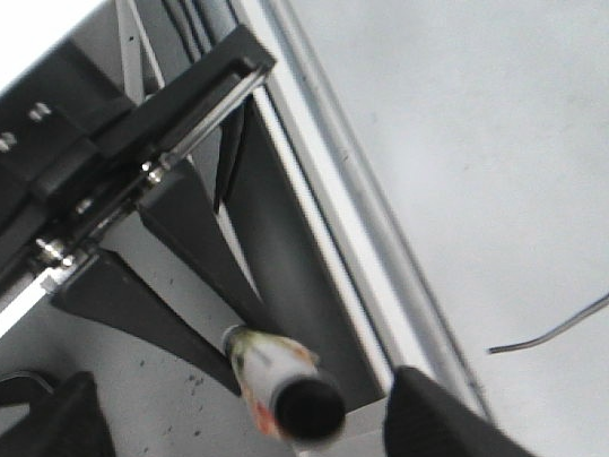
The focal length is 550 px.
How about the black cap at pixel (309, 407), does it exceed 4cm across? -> No.
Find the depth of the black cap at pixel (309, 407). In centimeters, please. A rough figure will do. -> 13cm.
